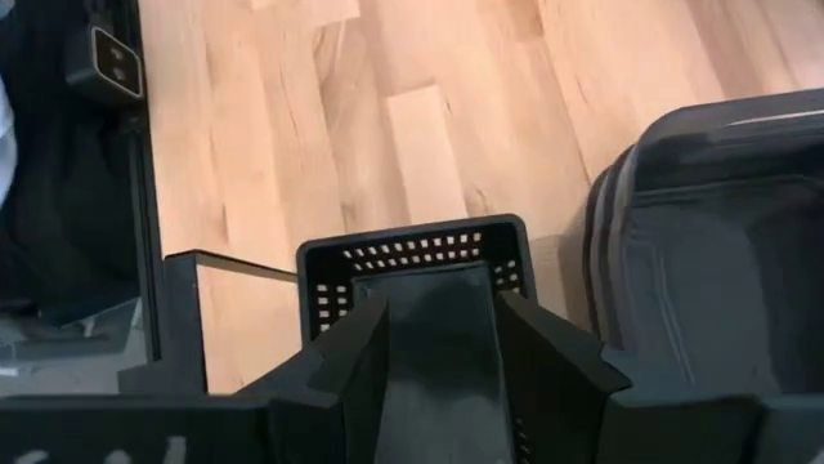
With respect to the gripper tips, the lateral displacement of the dark grey basket at [721, 259] is 19.8 cm to the right.
The depth of the dark grey basket at [721, 259] is 27.5 cm.
